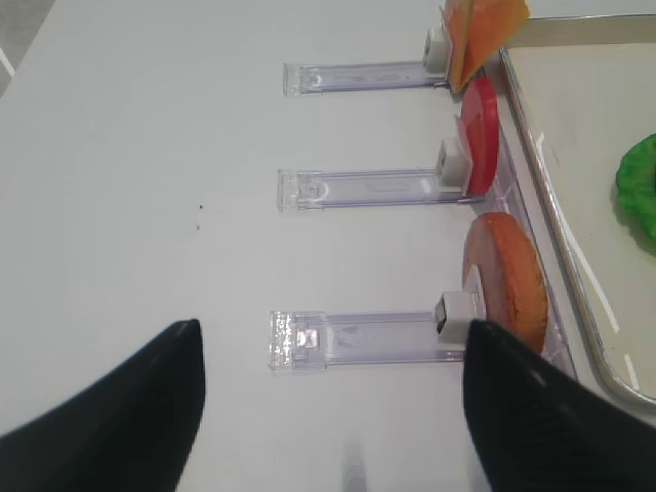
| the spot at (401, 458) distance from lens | 27 centimeters |
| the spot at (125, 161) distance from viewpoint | 41 centimeters |
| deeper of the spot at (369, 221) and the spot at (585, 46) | the spot at (585, 46) |
